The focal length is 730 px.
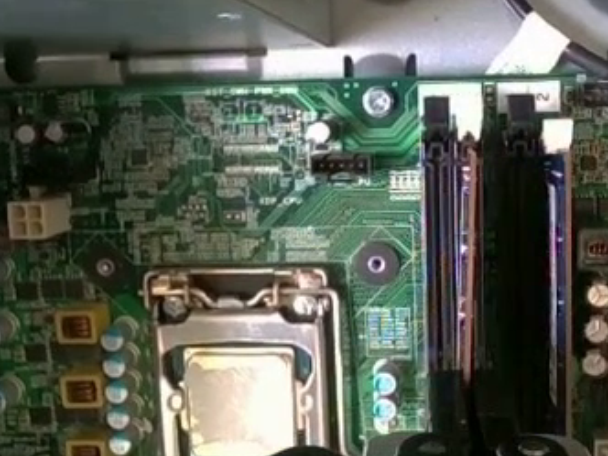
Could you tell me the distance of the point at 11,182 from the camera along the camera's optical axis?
21.1 centimetres

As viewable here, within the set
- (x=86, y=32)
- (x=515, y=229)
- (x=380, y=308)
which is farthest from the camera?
(x=380, y=308)

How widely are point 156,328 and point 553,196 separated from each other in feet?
0.366

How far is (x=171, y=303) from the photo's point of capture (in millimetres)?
206

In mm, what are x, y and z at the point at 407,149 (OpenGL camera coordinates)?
(27, 21, -189)

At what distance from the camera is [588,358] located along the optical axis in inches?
6.99

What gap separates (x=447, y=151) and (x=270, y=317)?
0.066 metres

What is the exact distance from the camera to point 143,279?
20.6 cm

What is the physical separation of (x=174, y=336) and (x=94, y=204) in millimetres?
42

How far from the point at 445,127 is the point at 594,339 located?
67 millimetres

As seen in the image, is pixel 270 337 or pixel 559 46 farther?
pixel 270 337

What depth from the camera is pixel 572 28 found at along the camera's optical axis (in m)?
0.185

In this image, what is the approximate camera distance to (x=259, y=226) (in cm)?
20.0

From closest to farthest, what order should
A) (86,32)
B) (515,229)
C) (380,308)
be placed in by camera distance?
(86,32) → (515,229) → (380,308)

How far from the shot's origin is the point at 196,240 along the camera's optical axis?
0.204 meters

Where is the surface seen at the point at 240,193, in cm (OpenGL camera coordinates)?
(-1.6, 1.0, -19.9)

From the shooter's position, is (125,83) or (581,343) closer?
(581,343)

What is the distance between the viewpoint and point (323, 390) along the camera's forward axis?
20.1 centimetres

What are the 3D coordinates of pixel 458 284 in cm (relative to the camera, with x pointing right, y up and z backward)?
(3.9, -1.4, -17.8)

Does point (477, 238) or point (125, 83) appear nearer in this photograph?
point (477, 238)

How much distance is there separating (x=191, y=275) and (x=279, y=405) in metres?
0.043

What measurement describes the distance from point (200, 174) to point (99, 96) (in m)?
0.034

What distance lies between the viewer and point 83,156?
0.206m
